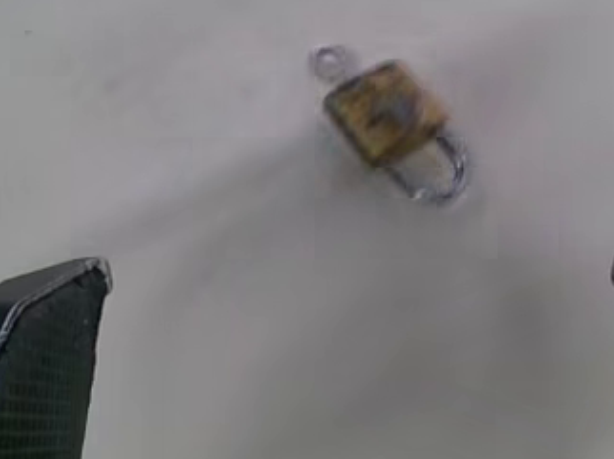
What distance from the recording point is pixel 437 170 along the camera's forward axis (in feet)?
0.60

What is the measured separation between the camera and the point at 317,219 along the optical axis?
0.18 metres

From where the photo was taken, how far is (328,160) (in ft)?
0.61

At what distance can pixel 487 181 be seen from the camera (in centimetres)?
18.1

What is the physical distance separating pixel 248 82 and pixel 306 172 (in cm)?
3.1

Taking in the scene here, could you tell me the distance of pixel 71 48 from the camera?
20.3cm

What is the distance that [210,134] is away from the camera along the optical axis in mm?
191

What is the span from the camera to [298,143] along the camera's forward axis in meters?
0.19

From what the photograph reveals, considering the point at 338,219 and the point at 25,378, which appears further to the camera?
the point at 338,219

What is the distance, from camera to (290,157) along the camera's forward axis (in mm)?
187

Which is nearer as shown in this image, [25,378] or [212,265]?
[25,378]

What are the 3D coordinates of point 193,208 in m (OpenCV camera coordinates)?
(-0.027, -0.005, 0.181)

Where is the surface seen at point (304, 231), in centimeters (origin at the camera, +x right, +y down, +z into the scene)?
(-0.1, 0.0, 17.7)

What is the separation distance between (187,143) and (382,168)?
49 mm

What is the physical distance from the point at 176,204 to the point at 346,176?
42 millimetres

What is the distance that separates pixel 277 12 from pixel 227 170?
0.170ft

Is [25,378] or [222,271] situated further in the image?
[222,271]

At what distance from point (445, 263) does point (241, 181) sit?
0.05m

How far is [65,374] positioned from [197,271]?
3.40 inches

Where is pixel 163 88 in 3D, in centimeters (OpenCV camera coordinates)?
(-3.8, -3.7, 19.8)

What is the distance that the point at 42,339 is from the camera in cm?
7.8
